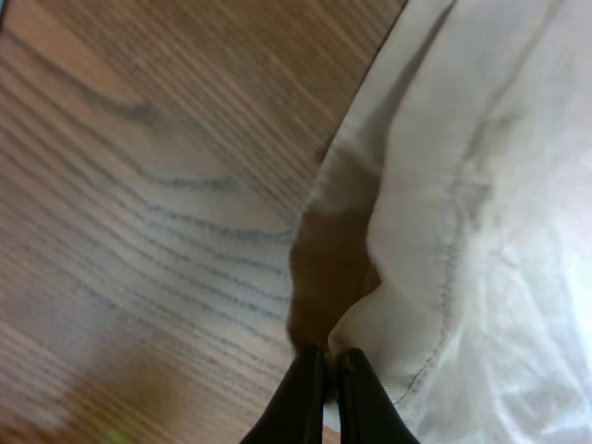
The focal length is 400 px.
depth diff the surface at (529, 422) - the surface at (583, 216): 31 millimeters
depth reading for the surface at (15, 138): 156 millimeters
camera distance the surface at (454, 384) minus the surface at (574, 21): 39 millimeters
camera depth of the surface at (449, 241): 140 millimeters
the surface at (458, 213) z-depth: 138 millimeters
